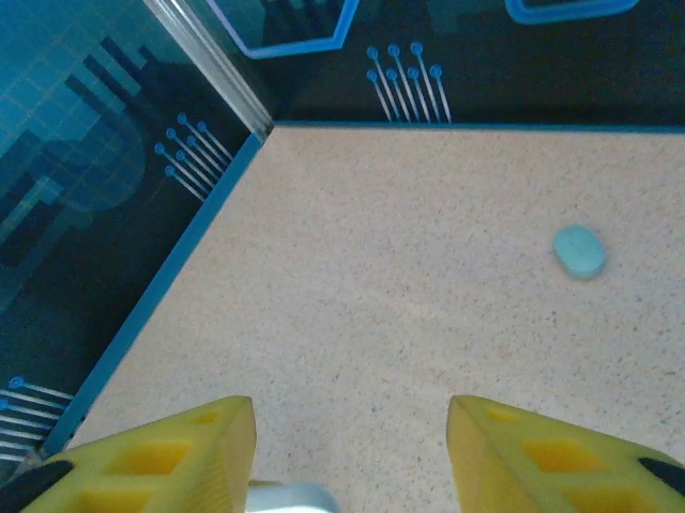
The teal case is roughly 1.8 in across.
